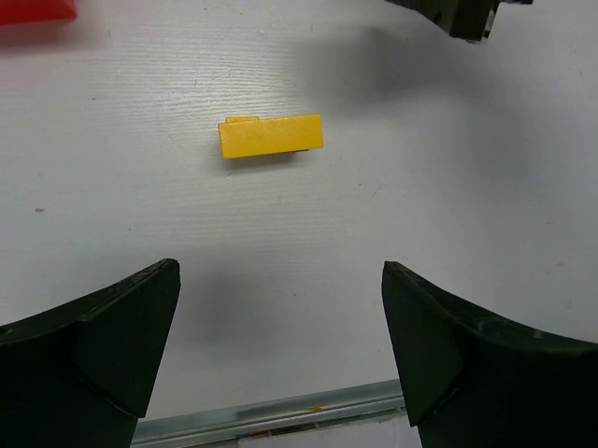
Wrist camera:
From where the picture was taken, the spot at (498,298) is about 15.8 in away.
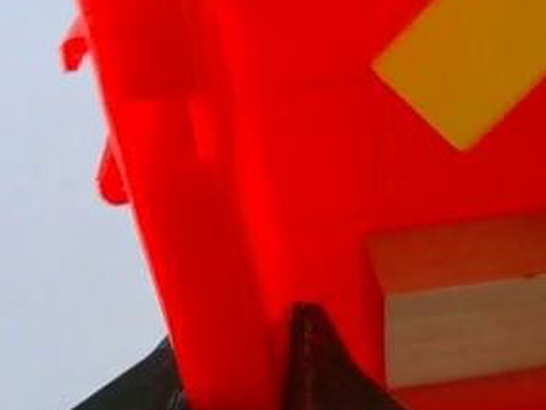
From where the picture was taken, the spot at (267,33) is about 6.8 in away.
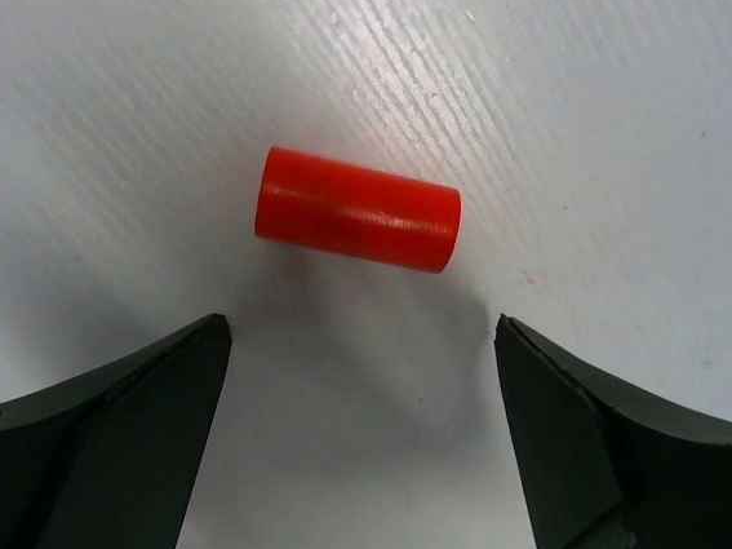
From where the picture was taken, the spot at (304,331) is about 6.1 in away.
